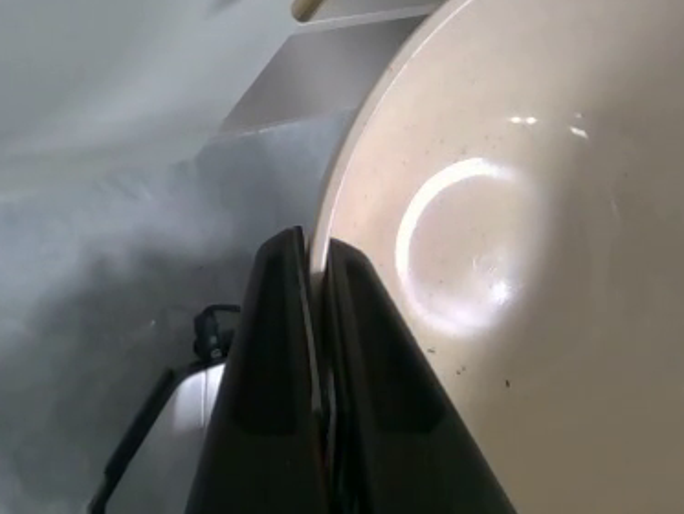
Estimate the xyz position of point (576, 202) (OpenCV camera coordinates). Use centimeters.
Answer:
(7.4, -1.7, 20.3)

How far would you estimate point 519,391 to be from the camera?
204 mm

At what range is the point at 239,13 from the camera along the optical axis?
1.165 ft

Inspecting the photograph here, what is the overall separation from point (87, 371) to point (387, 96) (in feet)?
2.344

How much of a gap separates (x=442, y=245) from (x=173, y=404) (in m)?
0.433

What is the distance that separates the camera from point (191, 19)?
0.342 metres

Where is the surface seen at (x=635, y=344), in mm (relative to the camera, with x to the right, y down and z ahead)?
(93, 28, 203)

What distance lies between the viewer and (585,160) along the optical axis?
0.651ft

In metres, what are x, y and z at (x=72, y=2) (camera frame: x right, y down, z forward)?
(-0.129, -0.122, 0.277)

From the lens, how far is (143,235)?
77.1 cm

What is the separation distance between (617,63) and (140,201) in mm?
683

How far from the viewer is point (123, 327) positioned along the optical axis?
757 mm

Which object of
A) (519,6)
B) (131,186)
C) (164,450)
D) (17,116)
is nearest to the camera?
(519,6)

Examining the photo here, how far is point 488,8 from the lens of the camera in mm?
147

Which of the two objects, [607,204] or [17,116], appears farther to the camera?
[17,116]

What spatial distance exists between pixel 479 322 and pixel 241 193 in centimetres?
66.4

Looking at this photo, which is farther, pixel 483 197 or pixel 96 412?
pixel 96 412

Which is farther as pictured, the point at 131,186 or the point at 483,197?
the point at 131,186

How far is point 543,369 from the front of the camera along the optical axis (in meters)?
0.206

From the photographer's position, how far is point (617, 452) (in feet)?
0.629

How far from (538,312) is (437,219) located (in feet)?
0.157

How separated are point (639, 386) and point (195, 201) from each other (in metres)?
0.680

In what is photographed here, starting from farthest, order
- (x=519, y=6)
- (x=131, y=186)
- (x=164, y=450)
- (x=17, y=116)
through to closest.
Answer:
(x=131, y=186), (x=164, y=450), (x=17, y=116), (x=519, y=6)
